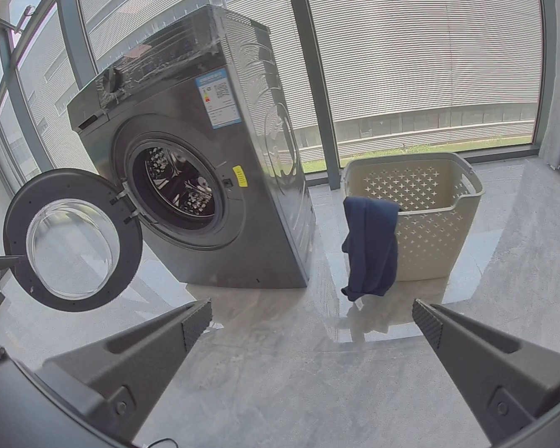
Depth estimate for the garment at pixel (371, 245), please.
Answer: approximately 49.2 centimeters
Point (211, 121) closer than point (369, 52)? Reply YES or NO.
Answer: YES
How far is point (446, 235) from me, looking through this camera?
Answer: approximately 48.0 centimeters
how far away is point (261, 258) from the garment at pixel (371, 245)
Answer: approximately 33.8 centimeters
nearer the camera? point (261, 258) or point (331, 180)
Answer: point (261, 258)
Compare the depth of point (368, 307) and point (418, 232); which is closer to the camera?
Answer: point (418, 232)
